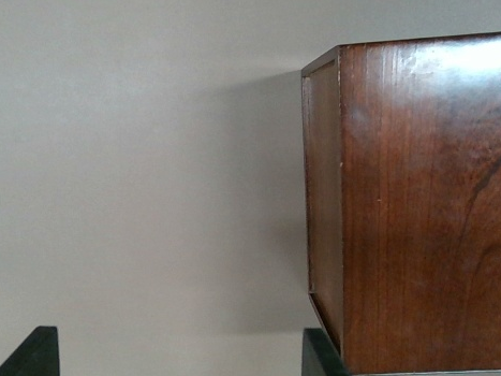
Query: Depth to the box at (439,200), please. Report lengths in metres. Leave out the unit.
Result: 0.407
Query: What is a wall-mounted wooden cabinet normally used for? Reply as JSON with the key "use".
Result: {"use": "storing things"}
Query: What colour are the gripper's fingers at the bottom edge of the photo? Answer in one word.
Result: Black
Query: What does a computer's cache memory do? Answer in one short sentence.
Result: It keeps frequently used data close at hand so the processor can get it faster.
Query: Please say if the box at (439,200) is on the left or right of the tool.
Result: right
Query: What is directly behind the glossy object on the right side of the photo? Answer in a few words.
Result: A plain wall
